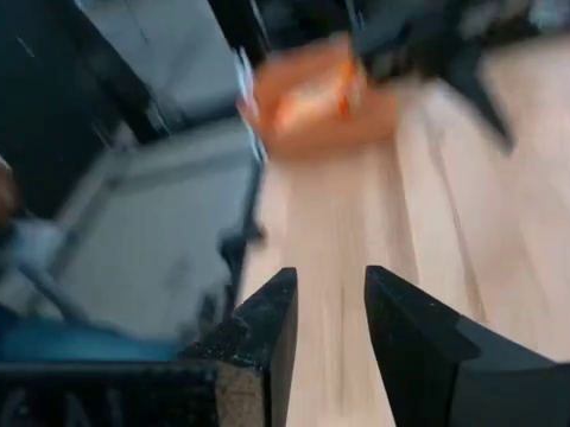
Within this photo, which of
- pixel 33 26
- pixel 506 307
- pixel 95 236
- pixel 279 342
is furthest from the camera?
pixel 33 26

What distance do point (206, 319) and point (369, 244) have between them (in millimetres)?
177

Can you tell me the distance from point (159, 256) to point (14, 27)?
5.771ft

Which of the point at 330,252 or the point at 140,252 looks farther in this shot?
the point at 140,252

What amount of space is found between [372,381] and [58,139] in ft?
9.08

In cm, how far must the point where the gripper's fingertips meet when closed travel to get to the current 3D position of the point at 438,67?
16.6

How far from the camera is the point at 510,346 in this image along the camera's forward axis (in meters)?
0.06

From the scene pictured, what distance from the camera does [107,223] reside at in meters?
2.22

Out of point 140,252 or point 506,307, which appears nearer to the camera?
point 506,307

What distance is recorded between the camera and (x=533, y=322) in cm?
28.8

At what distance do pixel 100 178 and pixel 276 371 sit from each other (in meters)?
2.87

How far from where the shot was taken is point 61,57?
260.6 cm

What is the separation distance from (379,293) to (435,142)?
0.41 meters

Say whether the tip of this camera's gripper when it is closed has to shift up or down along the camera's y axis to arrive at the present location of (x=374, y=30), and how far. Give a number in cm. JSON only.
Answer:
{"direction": "up", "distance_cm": 12.4}

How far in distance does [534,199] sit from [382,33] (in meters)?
0.24

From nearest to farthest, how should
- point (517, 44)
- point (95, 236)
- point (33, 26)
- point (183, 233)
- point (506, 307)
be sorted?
point (506, 307), point (517, 44), point (183, 233), point (95, 236), point (33, 26)

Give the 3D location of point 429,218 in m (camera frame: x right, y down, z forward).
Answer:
(0.146, 0.005, 0.386)

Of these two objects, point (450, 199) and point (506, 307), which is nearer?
point (506, 307)

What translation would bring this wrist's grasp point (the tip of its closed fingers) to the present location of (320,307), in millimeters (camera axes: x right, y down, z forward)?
(21, 71, 257)

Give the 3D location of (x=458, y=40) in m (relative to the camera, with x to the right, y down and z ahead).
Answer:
(0.093, -0.093, 0.203)

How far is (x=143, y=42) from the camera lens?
4.20 meters

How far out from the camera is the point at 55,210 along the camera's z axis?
2.40 m

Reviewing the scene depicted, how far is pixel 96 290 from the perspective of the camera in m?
1.86

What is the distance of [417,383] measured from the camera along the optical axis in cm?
7.2

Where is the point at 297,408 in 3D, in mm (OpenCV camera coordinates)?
(10, 159, 311)

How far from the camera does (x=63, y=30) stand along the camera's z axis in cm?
265.4

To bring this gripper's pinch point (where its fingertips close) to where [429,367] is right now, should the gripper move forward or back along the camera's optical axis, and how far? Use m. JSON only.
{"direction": "back", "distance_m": 0.043}
